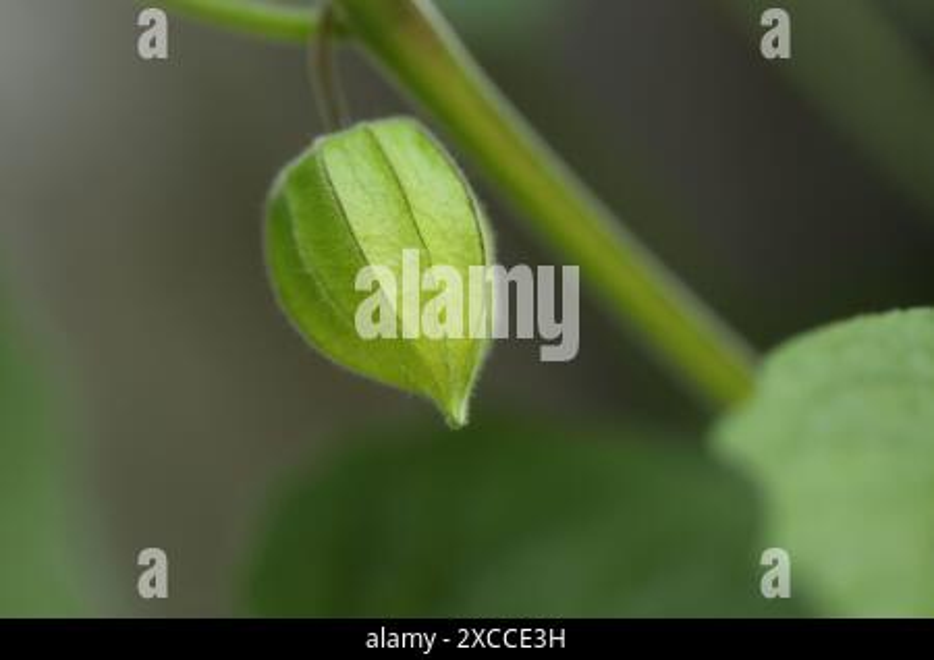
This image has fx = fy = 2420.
longest side of the cape gooseberry pod: 3.1 cm.
true width of the cape gooseberry pod: 2.2 cm.
farther from viewpoint the green leaf near [509, 528] vs the cape gooseberry pod: The green leaf.
